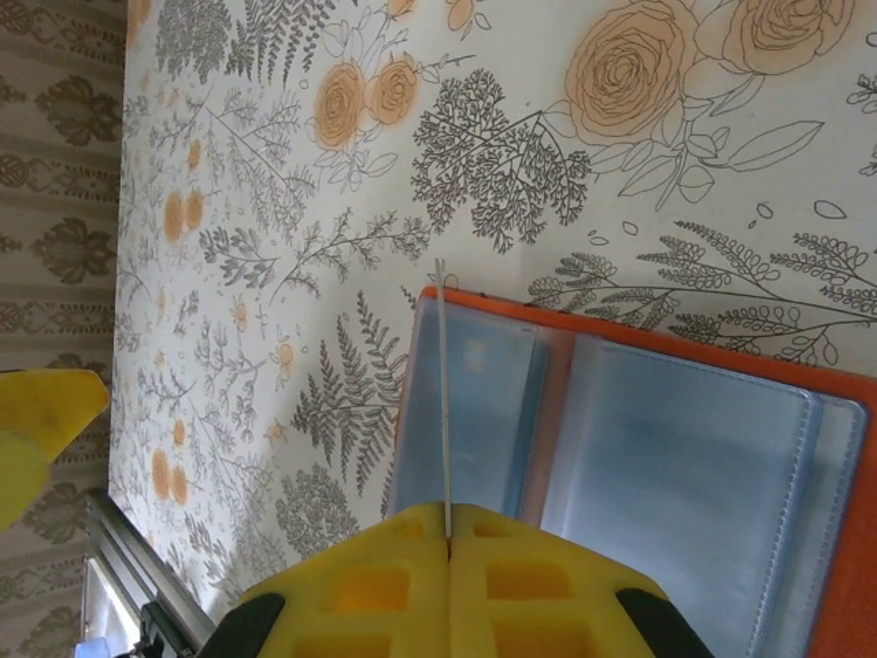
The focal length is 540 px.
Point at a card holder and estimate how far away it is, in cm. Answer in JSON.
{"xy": [683, 459], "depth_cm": 13.4}
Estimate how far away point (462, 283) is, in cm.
20.0
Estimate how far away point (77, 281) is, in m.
0.555
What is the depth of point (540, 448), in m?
0.163
